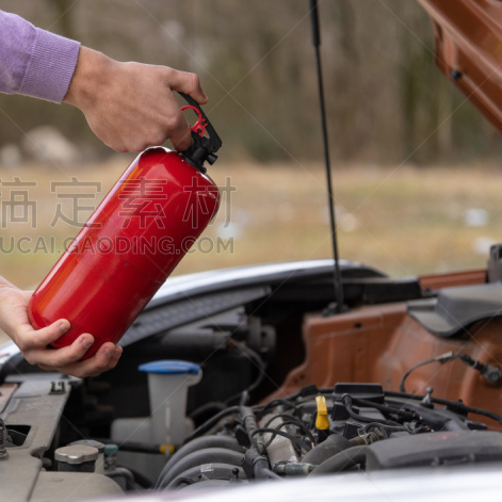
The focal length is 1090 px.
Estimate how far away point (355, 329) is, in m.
1.36
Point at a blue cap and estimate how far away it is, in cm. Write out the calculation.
Position in the image: (169, 368)
Endpoints: (139, 367), (199, 368)
Size in pixels = sqrt((199 - 139)**2 + (368 - 367)**2) = 60 px
Real size ~ 7.1 cm
Depth = focal length * real size / size in pixels = 1090 * 7.1 / 60 = 129.0 cm
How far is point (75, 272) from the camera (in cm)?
104.6
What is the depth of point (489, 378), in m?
1.20
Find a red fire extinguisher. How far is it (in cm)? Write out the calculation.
Position in the image: (131, 240)
Endpoints: (52, 344), (214, 131)
Size in pixels = sqrt((214 - 52)**2 + (344 - 131)**2) = 268 px
Real size ~ 25.7 cm
Depth = focal length * real size / size in pixels = 1090 * 25.7 / 268 = 104.5 cm
